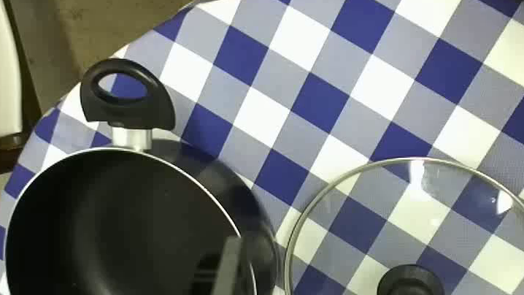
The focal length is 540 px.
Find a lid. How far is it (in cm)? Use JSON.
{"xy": [418, 242], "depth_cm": 50.5}
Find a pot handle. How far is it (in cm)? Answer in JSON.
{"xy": [145, 112], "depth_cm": 44.9}
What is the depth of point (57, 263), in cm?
55.9
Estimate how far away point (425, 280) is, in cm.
46.9
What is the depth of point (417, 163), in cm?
49.0
